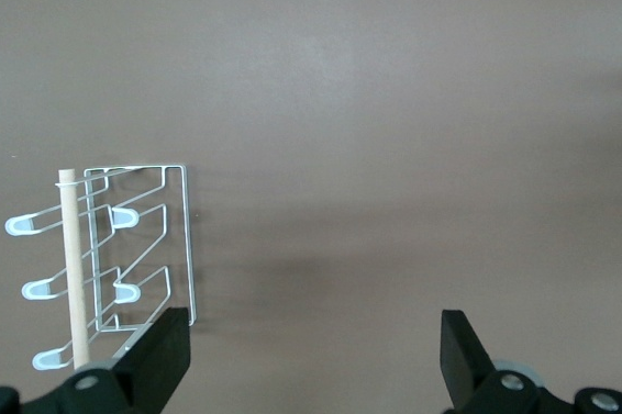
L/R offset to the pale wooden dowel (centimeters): left 26
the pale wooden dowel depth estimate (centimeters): 41
